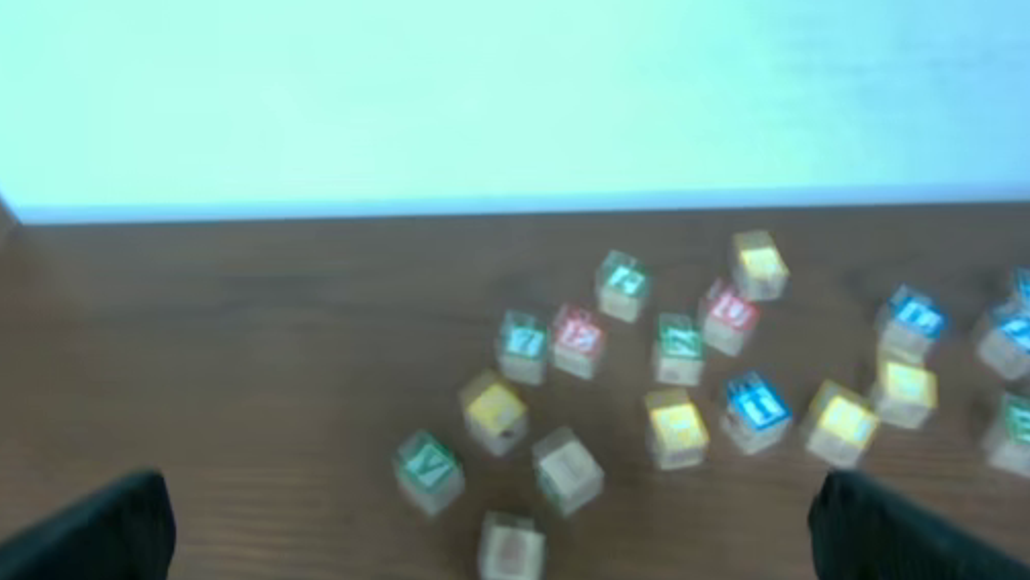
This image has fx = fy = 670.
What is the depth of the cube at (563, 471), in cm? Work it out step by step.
Real size ≈ 3.8 cm
Edges: (540, 489), (588, 453)
Apparent size = √((588 - 540)² + (489 - 453)²) = 60 px
Distance = focal length × real size / apparent size = 670 × 3.8 / 60 = 42.4 cm
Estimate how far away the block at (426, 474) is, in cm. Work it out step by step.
Real size ≈ 3.9 cm
Edges: (406, 494), (450, 451)
Apparent size = √((450 - 406)² + (494 - 451)²) = 62 px
Distance = focal length × real size / apparent size = 670 × 3.9 / 62 = 42.1 cm
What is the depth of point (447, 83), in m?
0.560
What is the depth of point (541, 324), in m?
0.545
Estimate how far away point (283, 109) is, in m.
0.588
